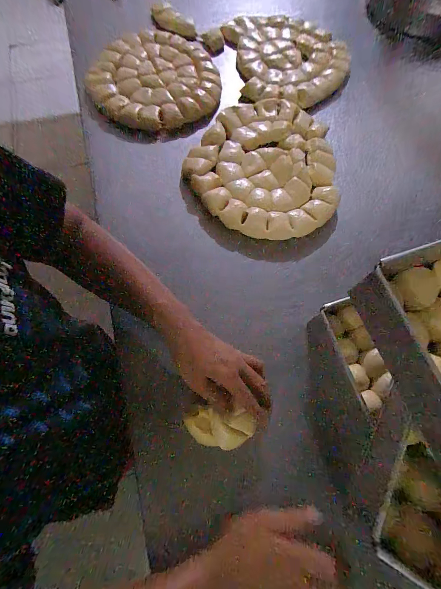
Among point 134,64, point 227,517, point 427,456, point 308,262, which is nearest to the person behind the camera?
point 427,456

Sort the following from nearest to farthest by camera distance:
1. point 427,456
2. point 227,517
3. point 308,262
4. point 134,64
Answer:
1. point 427,456
2. point 227,517
3. point 308,262
4. point 134,64

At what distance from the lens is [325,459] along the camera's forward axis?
0.315m

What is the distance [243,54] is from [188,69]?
5.30 inches

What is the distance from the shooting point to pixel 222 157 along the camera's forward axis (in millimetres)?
489

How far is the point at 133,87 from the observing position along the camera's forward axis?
1.801ft

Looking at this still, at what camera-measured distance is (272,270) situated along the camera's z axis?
43.3 centimetres

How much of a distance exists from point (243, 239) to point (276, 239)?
0.054 m

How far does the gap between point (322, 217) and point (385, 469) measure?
353 mm

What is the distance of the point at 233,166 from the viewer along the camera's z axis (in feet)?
1.583

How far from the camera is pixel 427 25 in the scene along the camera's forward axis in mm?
512

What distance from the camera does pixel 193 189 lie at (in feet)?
1.531

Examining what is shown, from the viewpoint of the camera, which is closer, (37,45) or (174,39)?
(37,45)

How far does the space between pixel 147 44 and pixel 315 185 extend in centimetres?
50.0

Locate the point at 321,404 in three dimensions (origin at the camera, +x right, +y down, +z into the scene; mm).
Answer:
(126, 137, 340)

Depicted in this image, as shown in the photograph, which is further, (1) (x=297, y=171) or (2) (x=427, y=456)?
(1) (x=297, y=171)

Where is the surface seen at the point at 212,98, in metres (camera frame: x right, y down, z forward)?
(-0.016, -0.402, 0.560)

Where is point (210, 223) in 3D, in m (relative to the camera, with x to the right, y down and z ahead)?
(-0.017, -0.118, 0.459)

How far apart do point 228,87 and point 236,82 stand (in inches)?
1.09

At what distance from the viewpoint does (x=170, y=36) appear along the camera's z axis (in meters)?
0.599

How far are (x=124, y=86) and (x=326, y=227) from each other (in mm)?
495

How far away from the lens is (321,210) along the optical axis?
0.454 meters

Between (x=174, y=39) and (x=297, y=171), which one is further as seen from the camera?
(x=174, y=39)
